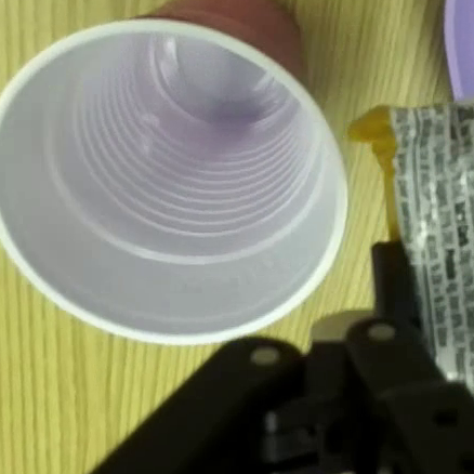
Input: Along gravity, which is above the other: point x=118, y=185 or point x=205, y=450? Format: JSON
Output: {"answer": "point x=205, y=450"}
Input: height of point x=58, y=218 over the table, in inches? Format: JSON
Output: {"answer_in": 3.9}
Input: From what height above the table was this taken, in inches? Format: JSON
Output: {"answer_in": 11.7}
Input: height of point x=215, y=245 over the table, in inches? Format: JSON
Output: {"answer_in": 3.1}
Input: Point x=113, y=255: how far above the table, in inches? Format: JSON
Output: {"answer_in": 3.7}
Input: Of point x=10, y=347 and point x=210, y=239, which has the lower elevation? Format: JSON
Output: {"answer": "point x=10, y=347"}
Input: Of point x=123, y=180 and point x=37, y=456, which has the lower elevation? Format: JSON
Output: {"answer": "point x=37, y=456"}
